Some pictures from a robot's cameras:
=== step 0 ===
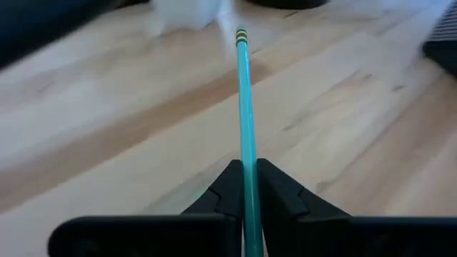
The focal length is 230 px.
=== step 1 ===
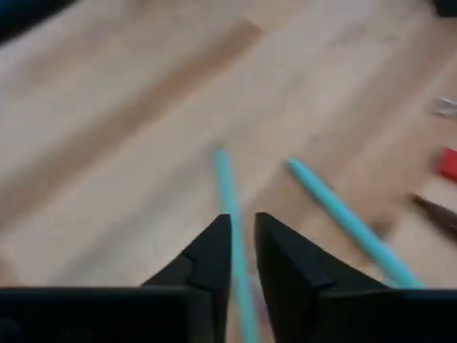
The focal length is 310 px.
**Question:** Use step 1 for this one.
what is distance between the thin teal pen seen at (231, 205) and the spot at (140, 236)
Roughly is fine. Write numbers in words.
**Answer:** Six centimetres.

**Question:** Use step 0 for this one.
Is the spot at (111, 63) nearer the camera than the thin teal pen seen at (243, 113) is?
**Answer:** No.

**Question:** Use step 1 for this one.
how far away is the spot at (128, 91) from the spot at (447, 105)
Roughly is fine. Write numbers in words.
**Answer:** Twenty-seven centimetres.

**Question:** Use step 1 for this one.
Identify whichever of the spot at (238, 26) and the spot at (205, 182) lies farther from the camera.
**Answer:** The spot at (238, 26).

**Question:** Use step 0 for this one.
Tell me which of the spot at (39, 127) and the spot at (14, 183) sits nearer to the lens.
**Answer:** The spot at (14, 183).

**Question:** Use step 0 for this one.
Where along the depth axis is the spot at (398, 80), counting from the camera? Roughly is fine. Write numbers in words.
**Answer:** Twenty-three centimetres.

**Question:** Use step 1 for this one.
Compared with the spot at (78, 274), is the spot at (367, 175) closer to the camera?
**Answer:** No.

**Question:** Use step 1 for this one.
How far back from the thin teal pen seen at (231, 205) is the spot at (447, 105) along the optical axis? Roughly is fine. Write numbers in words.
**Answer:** Five centimetres.

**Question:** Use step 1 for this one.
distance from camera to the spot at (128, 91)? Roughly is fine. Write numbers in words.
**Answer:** Twenty-six centimetres.

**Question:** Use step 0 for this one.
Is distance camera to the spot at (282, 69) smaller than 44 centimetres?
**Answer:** Yes.

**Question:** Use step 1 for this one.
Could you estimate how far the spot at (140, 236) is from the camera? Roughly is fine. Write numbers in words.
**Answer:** Twenty centimetres.

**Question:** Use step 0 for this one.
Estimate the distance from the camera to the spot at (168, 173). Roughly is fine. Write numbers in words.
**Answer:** Fifteen centimetres.

